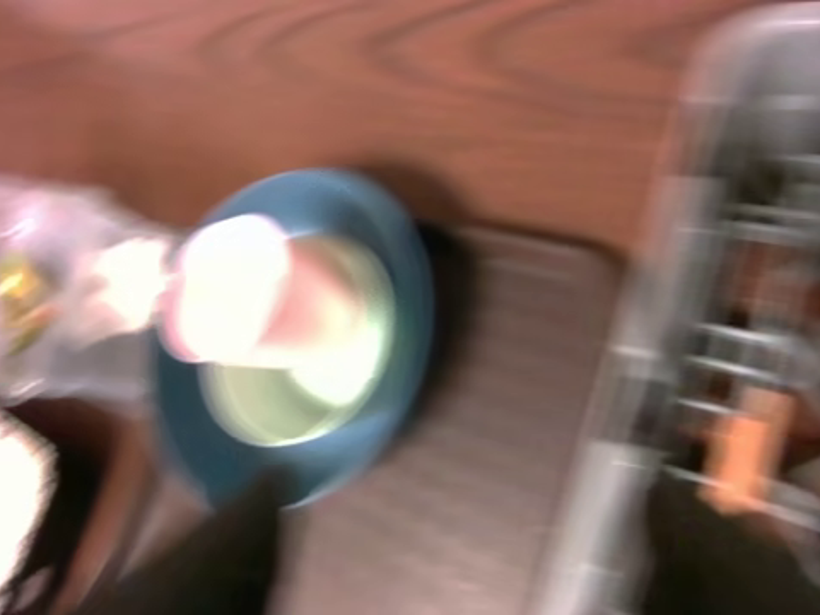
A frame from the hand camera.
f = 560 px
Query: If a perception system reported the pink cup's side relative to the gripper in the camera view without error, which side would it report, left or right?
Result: left
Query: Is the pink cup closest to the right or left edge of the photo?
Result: left
